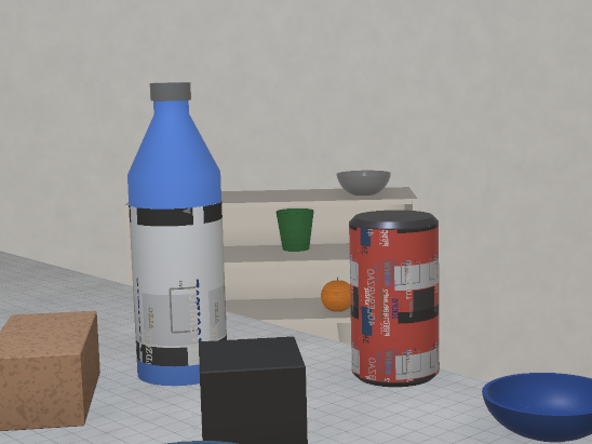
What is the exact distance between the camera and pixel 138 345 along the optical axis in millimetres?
801

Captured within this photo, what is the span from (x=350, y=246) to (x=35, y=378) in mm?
240

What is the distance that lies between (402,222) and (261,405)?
203 mm

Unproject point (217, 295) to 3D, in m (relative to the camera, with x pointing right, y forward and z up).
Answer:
(-0.059, 0.795, -0.055)

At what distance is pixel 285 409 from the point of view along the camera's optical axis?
60.5cm

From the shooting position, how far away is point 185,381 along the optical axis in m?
0.788

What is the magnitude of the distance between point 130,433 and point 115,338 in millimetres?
244

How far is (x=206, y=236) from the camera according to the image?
78.1 centimetres

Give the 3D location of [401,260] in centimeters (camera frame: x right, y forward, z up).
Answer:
(7.5, 74.9, -2.8)

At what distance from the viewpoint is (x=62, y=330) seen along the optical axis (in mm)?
761

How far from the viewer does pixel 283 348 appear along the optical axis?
2.100 feet

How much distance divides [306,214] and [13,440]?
184.3cm

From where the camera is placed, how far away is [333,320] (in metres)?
2.436

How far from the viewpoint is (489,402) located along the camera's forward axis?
25.71 inches
